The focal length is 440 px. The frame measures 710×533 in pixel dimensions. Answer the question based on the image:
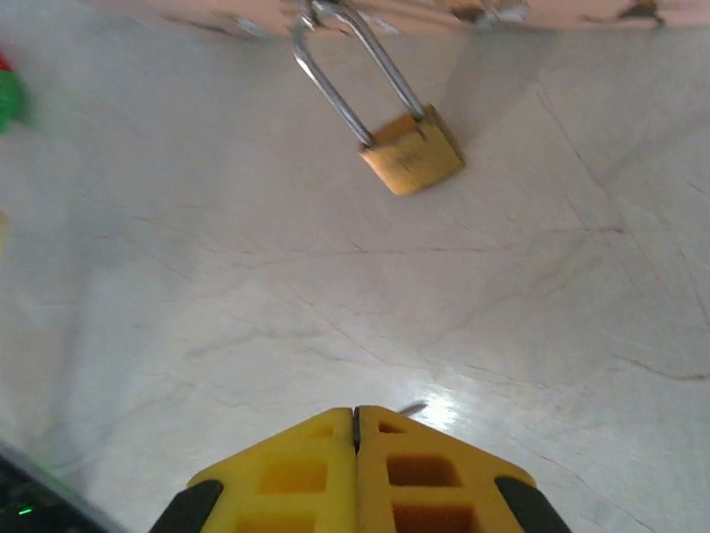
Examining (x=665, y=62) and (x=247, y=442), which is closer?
(x=665, y=62)

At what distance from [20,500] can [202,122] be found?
1.262 feet

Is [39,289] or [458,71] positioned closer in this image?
[458,71]

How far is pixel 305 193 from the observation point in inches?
7.88

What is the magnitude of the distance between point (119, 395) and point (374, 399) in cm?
20.3

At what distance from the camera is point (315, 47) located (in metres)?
0.18

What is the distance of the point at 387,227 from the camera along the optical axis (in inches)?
7.22

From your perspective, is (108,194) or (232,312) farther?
(108,194)

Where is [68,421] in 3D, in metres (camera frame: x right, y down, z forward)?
(-0.226, 0.123, 0.346)

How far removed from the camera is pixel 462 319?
0.17 meters

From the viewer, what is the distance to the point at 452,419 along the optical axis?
18.5cm

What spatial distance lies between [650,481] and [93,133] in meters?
0.33

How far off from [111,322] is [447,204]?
0.792 feet

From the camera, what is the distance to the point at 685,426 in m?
0.14

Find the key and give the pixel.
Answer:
[413, 409]

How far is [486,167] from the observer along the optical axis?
0.16 meters

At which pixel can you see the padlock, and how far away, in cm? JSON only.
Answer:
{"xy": [413, 159], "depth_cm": 15.3}

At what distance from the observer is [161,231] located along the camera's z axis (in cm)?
25.2

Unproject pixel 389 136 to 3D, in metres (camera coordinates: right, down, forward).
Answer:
(0.014, -0.046, 0.151)
